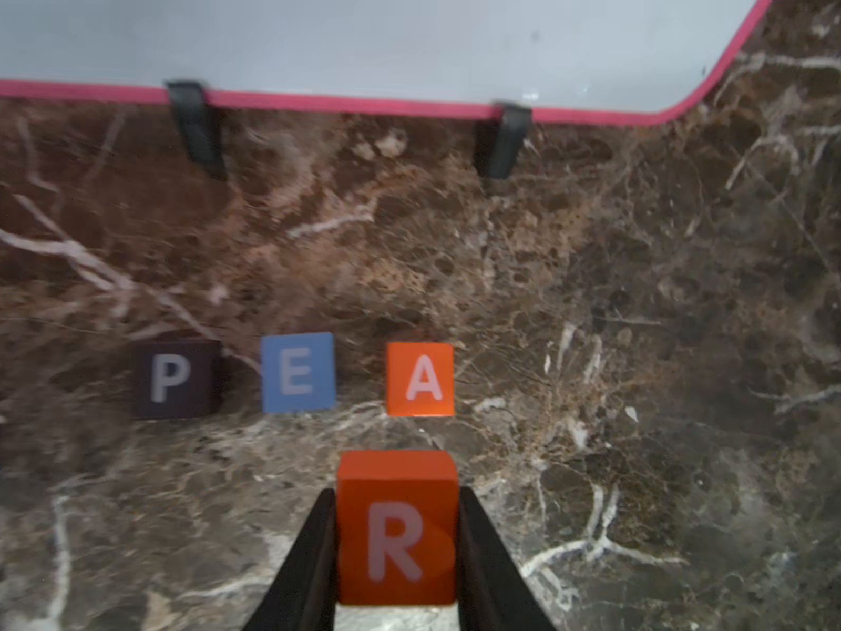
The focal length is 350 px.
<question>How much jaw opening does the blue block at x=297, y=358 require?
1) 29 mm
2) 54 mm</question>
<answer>1</answer>
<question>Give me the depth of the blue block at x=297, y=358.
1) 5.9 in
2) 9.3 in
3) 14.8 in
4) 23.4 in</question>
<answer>1</answer>
